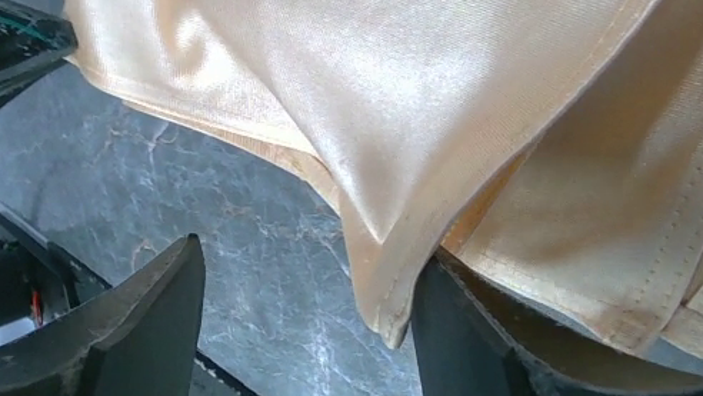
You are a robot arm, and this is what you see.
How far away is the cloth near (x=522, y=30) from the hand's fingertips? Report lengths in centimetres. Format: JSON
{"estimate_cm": 7.1}
